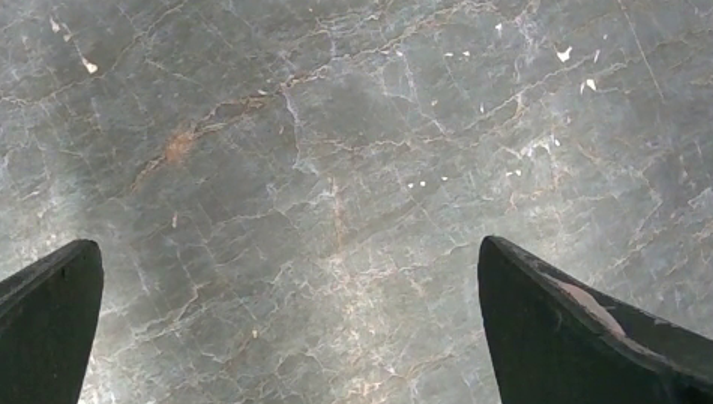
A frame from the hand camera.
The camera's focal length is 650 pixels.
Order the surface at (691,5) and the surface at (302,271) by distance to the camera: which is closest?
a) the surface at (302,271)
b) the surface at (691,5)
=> a
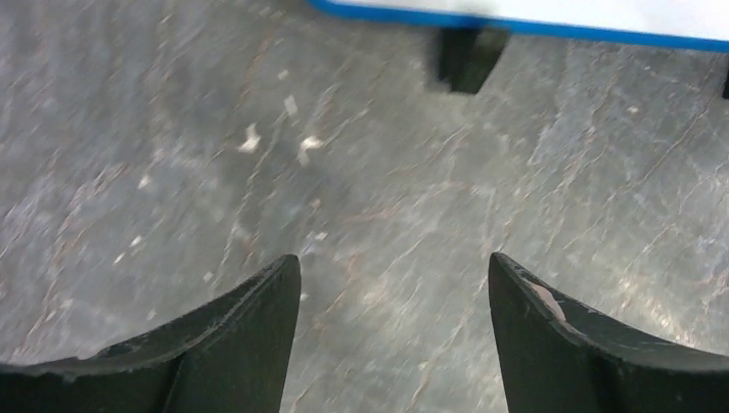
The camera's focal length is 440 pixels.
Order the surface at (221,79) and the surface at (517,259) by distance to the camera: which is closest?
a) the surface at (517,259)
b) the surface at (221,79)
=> b
